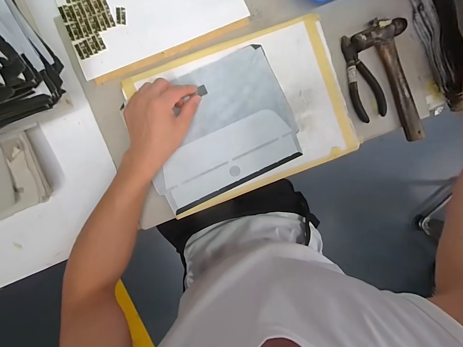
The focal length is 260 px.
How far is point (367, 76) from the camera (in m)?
0.447
